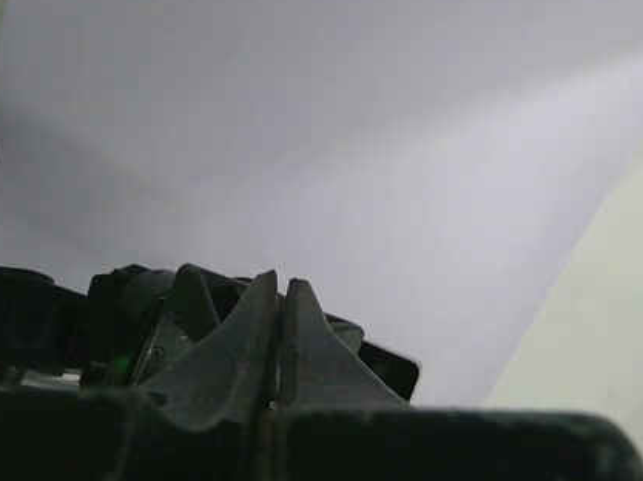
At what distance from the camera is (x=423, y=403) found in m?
0.972

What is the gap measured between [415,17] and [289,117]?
197mm

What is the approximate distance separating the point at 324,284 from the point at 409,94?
0.283 m

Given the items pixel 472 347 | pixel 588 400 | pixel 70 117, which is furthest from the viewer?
pixel 588 400

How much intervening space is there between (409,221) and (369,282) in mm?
105

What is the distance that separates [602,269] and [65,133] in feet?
2.631

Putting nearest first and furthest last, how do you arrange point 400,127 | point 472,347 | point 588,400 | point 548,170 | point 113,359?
point 113,359 < point 400,127 < point 548,170 < point 472,347 < point 588,400

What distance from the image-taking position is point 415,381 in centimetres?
34.0

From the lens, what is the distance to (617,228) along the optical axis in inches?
36.45

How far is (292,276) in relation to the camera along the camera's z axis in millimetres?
838

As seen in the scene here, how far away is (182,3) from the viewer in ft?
2.215

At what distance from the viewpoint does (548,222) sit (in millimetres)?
876

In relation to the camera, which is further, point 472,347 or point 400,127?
point 472,347

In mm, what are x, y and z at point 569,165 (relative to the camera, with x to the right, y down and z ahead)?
(347, -105, 845)

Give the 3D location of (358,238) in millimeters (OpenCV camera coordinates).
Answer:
(50, -4, 833)

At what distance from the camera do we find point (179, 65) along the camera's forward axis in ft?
2.302

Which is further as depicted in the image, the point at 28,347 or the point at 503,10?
the point at 503,10

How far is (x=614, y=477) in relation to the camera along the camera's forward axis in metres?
0.032

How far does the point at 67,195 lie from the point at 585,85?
68.6 centimetres

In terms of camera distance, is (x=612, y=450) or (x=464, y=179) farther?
(x=464, y=179)

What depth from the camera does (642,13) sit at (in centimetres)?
77.3

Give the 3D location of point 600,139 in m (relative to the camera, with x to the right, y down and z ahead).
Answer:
(0.387, -0.141, 0.837)

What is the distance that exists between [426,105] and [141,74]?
356 millimetres
